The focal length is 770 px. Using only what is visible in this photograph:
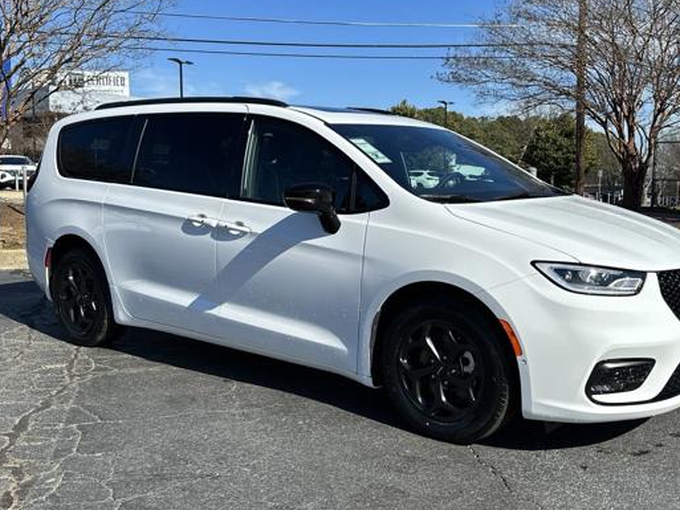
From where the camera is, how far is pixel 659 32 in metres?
17.3

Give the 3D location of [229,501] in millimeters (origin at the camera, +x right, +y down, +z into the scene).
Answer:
(-482, 1082, 3404)

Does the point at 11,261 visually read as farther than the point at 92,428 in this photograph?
Yes

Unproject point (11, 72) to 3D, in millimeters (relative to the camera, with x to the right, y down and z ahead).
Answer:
(-6833, -3803, 16296)

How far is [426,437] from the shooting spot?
4098mm

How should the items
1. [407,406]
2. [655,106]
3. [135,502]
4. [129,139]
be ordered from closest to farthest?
[135,502] < [407,406] < [129,139] < [655,106]

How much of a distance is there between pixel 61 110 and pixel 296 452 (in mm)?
26260

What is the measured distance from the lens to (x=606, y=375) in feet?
11.8

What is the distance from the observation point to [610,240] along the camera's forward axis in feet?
12.6

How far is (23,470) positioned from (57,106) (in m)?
25.9

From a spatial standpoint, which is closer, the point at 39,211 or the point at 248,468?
the point at 248,468

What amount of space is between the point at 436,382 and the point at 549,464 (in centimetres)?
69

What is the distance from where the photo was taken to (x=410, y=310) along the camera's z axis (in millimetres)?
4046

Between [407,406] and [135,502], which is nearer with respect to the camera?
[135,502]

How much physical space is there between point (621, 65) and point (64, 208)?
15673mm

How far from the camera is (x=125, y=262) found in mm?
5419

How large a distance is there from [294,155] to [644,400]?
239 centimetres

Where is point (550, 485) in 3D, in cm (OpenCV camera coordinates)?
(98, 107, 358)

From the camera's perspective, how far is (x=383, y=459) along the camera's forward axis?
3853 mm

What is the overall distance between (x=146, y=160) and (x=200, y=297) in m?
1.14

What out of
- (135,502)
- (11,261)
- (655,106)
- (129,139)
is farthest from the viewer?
(655,106)

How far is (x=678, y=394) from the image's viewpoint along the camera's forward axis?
3835mm

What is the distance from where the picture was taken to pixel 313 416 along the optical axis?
448 centimetres
